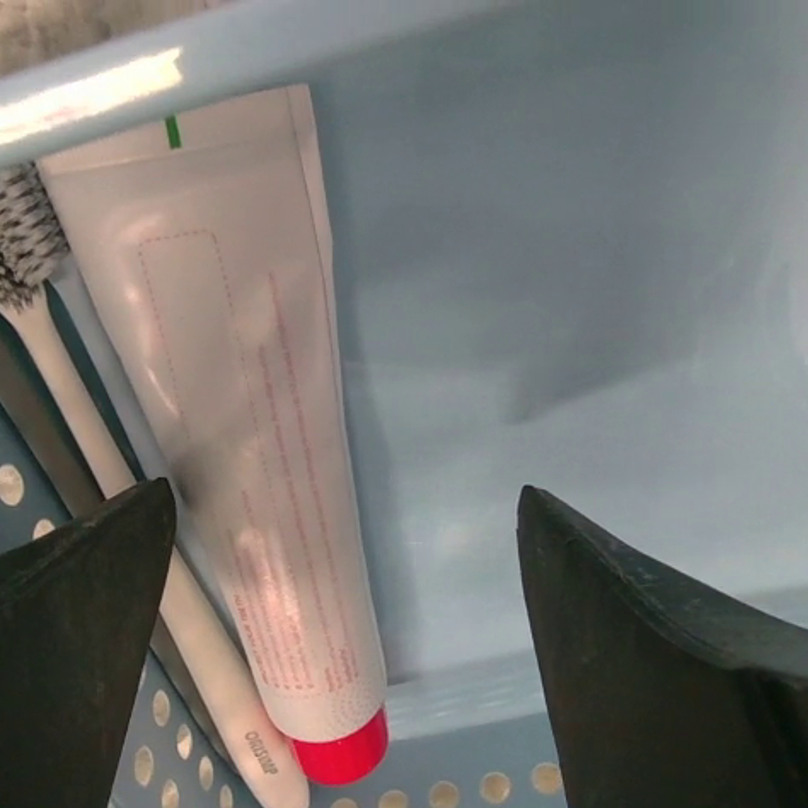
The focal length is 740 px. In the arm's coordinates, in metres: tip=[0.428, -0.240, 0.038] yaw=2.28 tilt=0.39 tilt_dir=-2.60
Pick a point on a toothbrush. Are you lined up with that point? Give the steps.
Toothbrush: pixel (16, 212)
Going straight down, the gripper lands at: (342, 489)
Offset right in the picture: about -0.054 m
Offset up in the picture: about 0.057 m
Picture right, in the arm's axes = (cos(yaw), sin(yaw)) = (cos(2.28), sin(2.28)) = (-0.651, 0.759)
Picture up, in the arm's axes = (-sin(yaw), cos(yaw)) = (-0.759, -0.651)
Move = offset right * picture right + offset up * picture up = -0.054 * (-0.651, 0.759) + 0.057 * (-0.759, -0.651) = (-0.008, -0.078) m
New position = tip + move = (0.428, -0.240) + (-0.008, -0.078) = (0.420, -0.318) m
Distance to move = sqrt((-0.008)^2 + (-0.078)^2) = 0.078 m
Lined up (within 0.02 m)? 0.078 >= 0.02, so no
